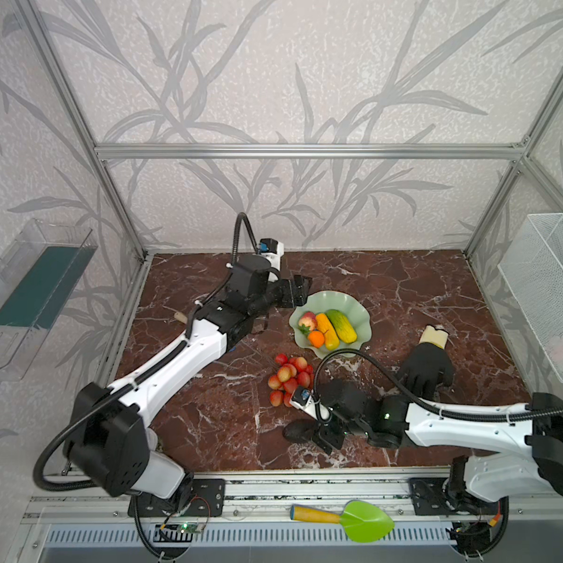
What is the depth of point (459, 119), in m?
0.922
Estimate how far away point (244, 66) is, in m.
0.820
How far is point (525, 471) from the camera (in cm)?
51.5
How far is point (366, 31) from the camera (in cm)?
76.8
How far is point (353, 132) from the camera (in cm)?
94.2
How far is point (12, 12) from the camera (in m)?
0.700
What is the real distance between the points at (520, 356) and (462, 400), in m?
0.280
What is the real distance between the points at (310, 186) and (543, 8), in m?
0.652
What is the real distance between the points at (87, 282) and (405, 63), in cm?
100.1
